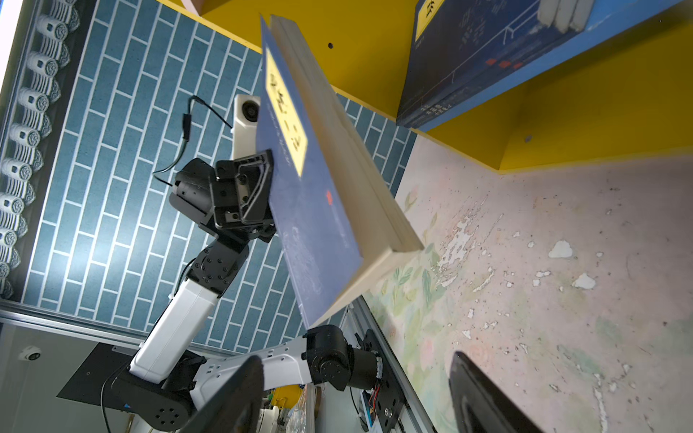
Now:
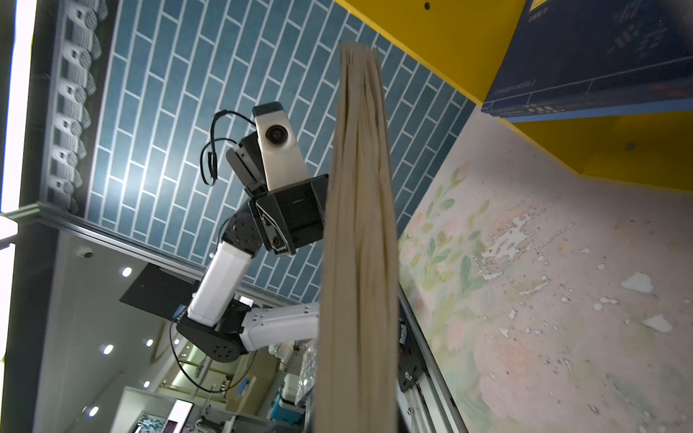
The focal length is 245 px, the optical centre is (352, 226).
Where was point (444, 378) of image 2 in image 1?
[422, 404]
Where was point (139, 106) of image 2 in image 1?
[90, 176]
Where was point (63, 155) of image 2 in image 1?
[1, 235]
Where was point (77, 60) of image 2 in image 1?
[25, 139]
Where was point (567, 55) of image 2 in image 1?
[439, 62]
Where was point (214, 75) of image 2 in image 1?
[169, 139]
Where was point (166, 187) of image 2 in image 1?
[119, 254]
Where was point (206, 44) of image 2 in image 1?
[160, 114]
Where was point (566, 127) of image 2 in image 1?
[473, 131]
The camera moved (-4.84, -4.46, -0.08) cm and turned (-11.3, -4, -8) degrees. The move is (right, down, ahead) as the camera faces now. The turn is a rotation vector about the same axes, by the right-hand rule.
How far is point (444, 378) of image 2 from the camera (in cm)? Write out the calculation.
Match in image 1: (422, 404)
Lens distortion: small, but non-square pixels can throw off triangulation
Estimated depth ≈ 38.0 cm
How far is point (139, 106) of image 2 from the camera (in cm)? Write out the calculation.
Match in image 1: (90, 176)
Lens distortion: small, but non-square pixels can throw off triangulation
Estimated depth ≈ 59.8 cm
